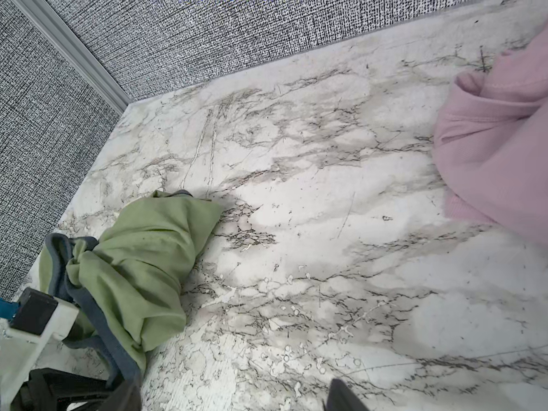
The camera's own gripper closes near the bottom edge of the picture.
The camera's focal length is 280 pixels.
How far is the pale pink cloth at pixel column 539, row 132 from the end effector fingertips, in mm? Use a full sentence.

The straight-line distance between the gripper tips and the pale pink cloth at pixel column 539, row 132 is 231 millimetres.

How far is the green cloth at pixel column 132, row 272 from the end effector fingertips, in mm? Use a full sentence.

The straight-line distance between the gripper tips and the green cloth at pixel column 132, row 272 is 234 millimetres.

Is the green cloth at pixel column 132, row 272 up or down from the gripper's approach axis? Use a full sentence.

For pointing at the green cloth at pixel column 132, row 272, the required vertical shift in the tool frame is down.

